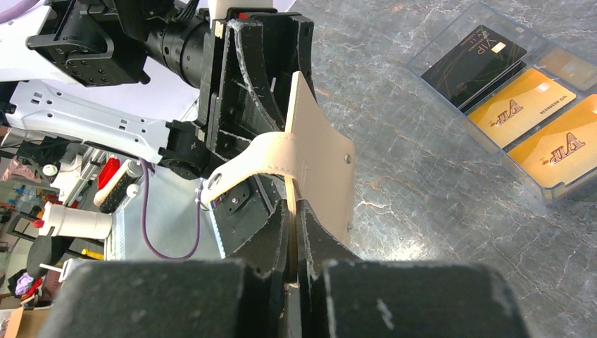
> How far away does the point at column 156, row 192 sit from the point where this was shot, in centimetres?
79.9 cm
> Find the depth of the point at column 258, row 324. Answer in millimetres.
46 mm
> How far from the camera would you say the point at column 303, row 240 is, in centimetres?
9.2 cm
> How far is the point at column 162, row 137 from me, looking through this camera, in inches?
19.1 in
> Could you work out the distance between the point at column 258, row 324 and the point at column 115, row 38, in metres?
0.282 m
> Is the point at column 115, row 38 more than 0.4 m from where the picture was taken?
no
